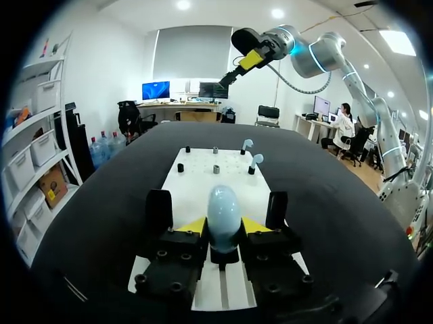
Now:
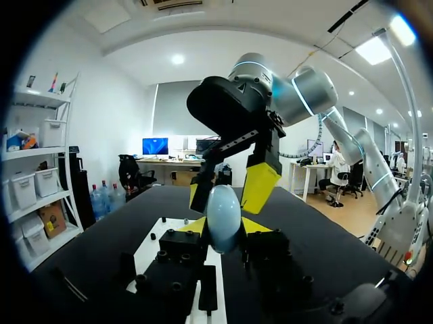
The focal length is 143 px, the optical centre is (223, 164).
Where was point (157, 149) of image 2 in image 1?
[158, 93]
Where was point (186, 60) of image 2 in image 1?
[192, 6]
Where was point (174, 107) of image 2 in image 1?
[176, 51]
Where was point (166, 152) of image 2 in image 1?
[168, 96]
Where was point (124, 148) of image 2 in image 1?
[123, 96]
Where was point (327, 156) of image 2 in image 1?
[332, 117]
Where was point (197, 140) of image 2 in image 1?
[201, 83]
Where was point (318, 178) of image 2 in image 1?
[320, 136]
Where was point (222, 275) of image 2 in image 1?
hidden
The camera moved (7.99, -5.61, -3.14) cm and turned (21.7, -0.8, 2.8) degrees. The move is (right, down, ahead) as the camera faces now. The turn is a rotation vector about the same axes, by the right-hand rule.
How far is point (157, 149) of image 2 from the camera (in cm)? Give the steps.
In image 1: (158, 93)
Lens distortion: too large to triangulate
Depth ≈ 263.4 cm
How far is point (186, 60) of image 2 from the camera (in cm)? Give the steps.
In image 1: (192, 6)
Lens distortion: too large to triangulate
Depth ≈ 190.8 cm
